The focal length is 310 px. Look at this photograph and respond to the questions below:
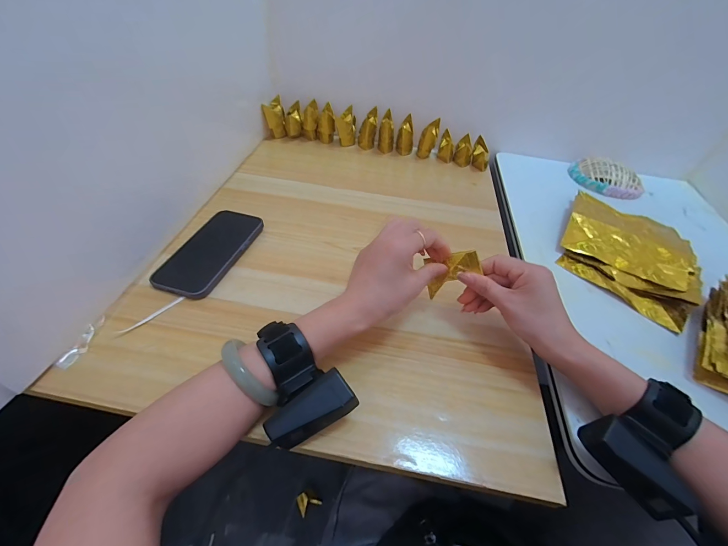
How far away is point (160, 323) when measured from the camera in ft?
1.079

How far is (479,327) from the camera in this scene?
1.150ft

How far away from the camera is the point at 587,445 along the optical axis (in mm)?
237

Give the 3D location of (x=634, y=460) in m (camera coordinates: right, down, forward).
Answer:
(0.192, 0.133, 0.222)

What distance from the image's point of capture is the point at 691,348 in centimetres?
34.1

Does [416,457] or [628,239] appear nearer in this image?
[416,457]

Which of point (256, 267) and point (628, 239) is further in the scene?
point (628, 239)

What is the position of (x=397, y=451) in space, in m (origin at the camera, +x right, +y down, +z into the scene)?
(0.028, 0.149, 0.261)

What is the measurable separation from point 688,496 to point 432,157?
0.589 meters

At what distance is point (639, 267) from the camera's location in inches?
16.40

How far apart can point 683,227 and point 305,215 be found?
64.2 cm

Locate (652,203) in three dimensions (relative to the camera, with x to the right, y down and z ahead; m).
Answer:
(0.524, -0.126, 0.569)

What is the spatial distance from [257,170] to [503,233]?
1.403 feet

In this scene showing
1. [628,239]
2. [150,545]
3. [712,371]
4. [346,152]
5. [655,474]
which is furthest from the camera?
[346,152]

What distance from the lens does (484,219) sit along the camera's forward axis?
0.502 meters

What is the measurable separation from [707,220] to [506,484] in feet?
1.922

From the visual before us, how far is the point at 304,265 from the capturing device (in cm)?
40.2

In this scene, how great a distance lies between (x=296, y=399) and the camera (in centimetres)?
24.7

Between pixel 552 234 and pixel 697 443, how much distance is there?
301mm

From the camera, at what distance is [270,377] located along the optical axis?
0.810ft

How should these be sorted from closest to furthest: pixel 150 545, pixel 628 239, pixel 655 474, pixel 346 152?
pixel 150 545, pixel 655 474, pixel 628 239, pixel 346 152

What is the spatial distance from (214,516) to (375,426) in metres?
0.788
